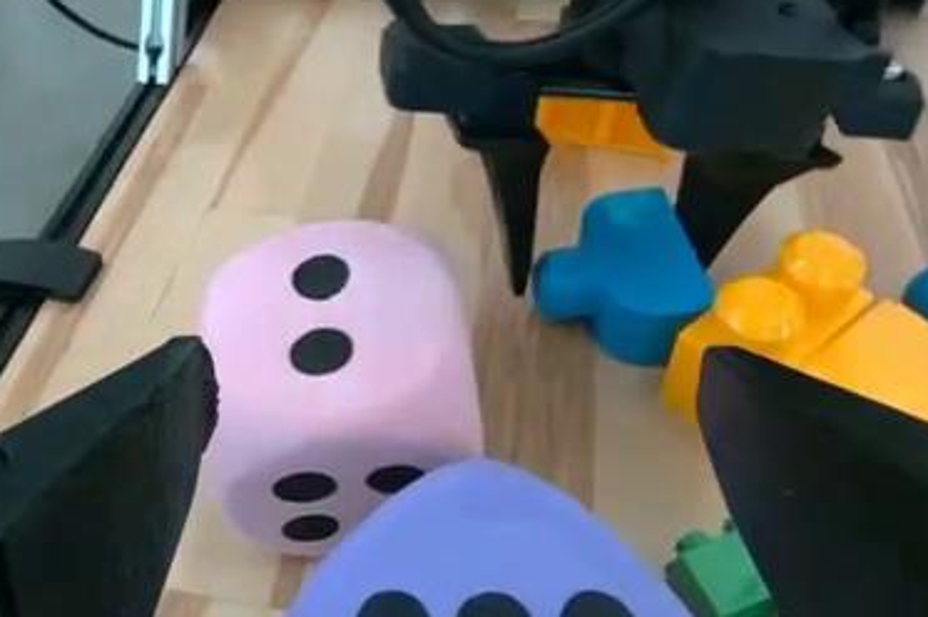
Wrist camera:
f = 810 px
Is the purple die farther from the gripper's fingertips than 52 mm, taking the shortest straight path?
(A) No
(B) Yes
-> B
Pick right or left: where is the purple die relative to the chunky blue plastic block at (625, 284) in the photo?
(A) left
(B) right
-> A
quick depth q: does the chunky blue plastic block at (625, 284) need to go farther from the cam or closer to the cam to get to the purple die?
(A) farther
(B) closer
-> B
